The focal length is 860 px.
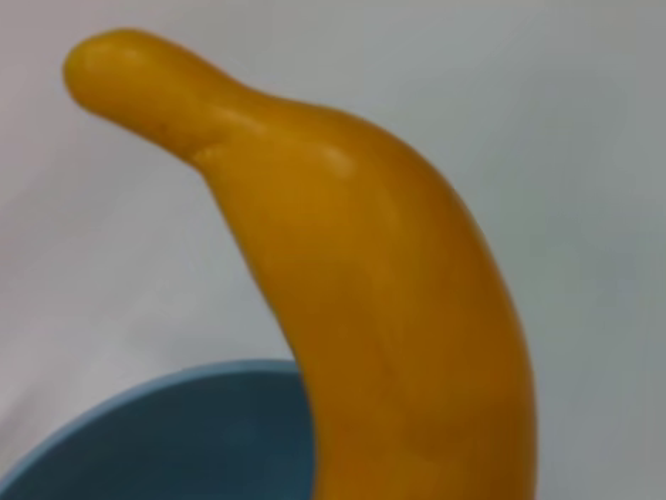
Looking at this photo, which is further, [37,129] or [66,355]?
[37,129]

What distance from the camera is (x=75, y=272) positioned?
1.293 ft

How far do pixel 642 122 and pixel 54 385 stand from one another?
26.8 centimetres

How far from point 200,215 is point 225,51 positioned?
108 millimetres

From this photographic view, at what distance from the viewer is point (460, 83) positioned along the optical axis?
400 mm

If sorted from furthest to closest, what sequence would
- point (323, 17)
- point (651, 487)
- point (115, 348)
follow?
point (323, 17) > point (115, 348) > point (651, 487)

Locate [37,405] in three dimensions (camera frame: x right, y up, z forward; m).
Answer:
(-0.120, -0.063, 0.357)

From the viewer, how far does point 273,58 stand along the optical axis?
44.3 centimetres

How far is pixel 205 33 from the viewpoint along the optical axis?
0.469 m

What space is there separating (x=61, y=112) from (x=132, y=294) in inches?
5.35

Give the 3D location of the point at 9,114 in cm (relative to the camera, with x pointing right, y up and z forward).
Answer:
(-17.2, 7.2, 47.2)

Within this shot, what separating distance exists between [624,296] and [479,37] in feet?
0.521

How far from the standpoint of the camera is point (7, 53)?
0.505 metres

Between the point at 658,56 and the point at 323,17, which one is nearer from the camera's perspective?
the point at 658,56

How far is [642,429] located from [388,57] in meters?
0.220

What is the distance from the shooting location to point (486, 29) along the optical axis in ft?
1.365

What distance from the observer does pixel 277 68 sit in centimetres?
43.8

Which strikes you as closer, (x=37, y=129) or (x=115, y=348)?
(x=115, y=348)

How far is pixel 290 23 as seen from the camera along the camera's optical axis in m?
0.455

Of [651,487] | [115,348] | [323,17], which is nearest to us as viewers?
[651,487]

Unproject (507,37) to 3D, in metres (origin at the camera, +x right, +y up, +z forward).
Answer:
(0.083, 0.101, 0.409)

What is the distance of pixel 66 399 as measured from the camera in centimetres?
35.5

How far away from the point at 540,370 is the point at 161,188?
20.0cm
